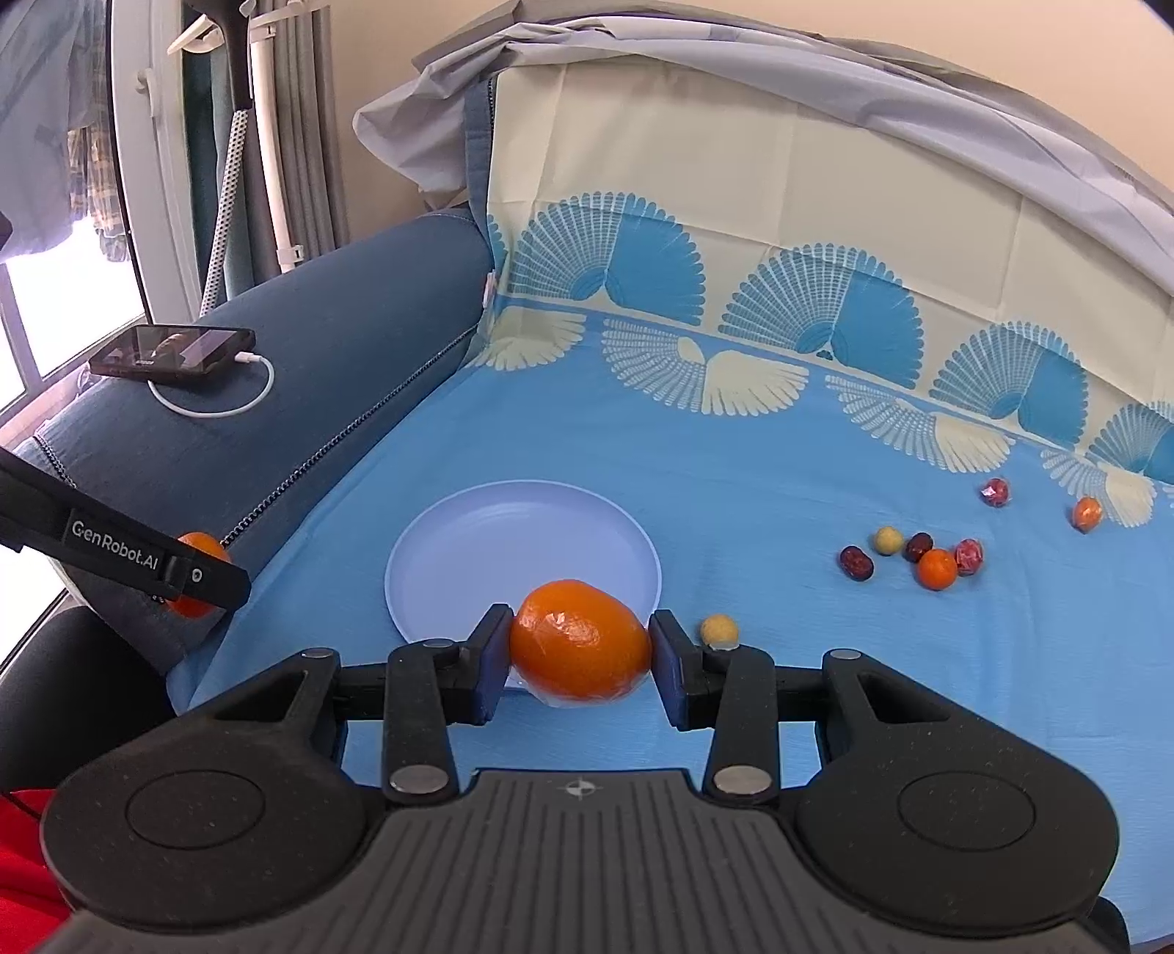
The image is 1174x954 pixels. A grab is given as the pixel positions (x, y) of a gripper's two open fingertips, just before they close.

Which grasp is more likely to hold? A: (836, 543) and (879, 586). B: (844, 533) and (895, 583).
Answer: A

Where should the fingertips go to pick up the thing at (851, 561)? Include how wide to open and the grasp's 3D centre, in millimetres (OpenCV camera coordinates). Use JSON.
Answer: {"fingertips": [[826, 542], [878, 594]], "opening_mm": 68, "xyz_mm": [226, 64, 423]}

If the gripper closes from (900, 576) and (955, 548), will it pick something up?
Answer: No

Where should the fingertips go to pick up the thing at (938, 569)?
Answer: [[914, 587], [943, 542]]

